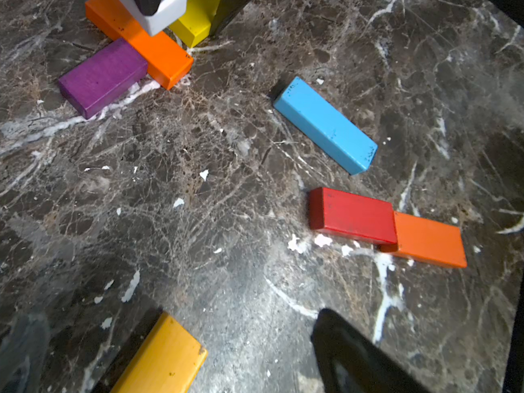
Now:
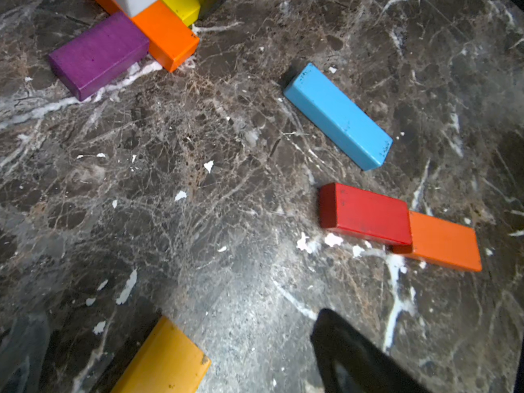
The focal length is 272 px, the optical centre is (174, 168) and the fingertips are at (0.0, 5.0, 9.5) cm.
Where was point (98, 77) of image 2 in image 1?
[102, 97]
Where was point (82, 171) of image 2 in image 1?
[89, 182]
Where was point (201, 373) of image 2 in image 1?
[198, 362]
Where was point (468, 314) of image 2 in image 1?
[456, 309]
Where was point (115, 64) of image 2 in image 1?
[117, 85]
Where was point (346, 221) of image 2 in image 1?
[333, 222]
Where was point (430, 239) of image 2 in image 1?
[415, 238]
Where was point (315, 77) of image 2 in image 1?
[302, 89]
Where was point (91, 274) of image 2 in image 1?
[98, 274]
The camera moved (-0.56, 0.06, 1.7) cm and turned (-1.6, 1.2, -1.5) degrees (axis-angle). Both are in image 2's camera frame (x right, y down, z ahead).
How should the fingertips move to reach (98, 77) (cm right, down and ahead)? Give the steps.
In image 1: (102, 97)
Lens distortion: small
With the camera's turn undone = (102, 97) rotated by (1.6, -1.2, 1.5) degrees = (97, 86)
Disparity in y = 86 - 77 = 9 px, too small to triangulate
Estimated depth: about 16.7 cm
Right of the camera: about -4.7 cm
Down from the camera: about -5.2 cm
Offset = (right, down, depth) - fingertips = (-4.7, -5.2, 16.7) - (0.0, 5.0, 9.5) = (-4.7, -10.2, 7.2) cm
Between the fingers? no
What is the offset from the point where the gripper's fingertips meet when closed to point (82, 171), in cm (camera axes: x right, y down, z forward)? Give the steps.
In image 1: (89, 182)
Lens distortion: small
With the camera's turn undone = (89, 182) rotated by (1.6, -1.2, 1.5) degrees = (83, 172)
Disparity in x = 83 - 82 = 1 px, too small to triangulate
Estimated depth: about 16.1 cm
Right of the camera = (x - centre x) * depth / focal length = (82 - 174) * 16.1 / 272 = -5.4 cm
Down from the camera = (y - centre y) * depth / focal length = (171 - 168) * 16.1 / 272 = 0.2 cm
Offset = (right, down, depth) - fingertips = (-5.4, 0.2, 16.1) - (0.0, 5.0, 9.5) = (-5.4, -4.8, 6.6) cm
Between the fingers? no
